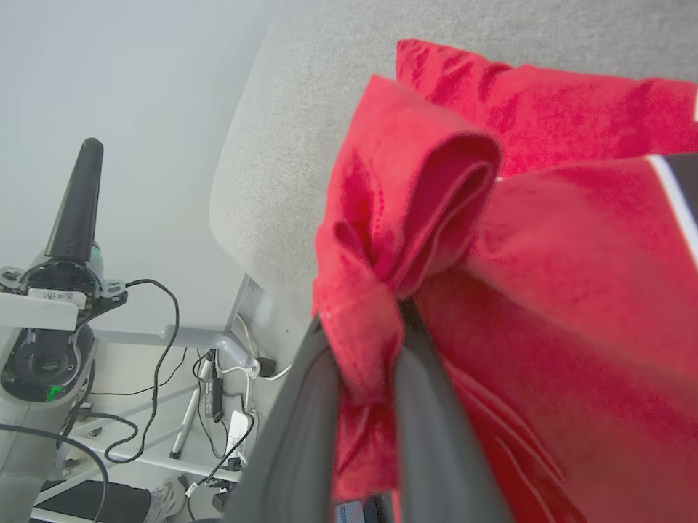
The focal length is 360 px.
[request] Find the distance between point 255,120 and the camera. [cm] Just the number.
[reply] 45
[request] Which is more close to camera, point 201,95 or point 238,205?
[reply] point 238,205
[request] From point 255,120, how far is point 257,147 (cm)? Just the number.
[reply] 5
